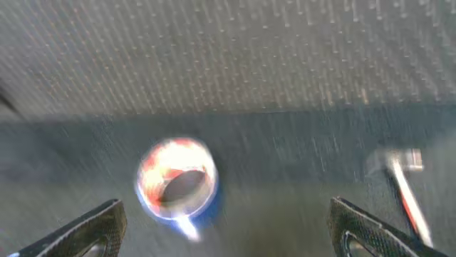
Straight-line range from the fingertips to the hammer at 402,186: 26.0 centimeters.
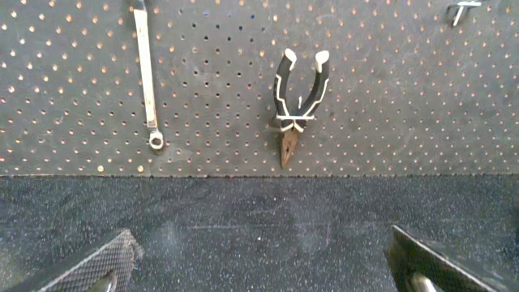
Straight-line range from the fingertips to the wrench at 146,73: 26.5 centimeters.
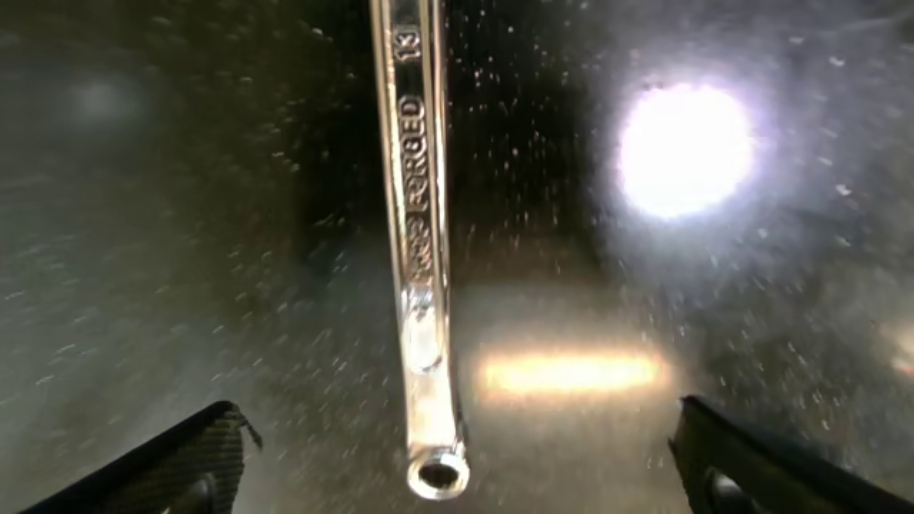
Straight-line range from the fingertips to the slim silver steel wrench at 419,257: 3.7 centimeters.
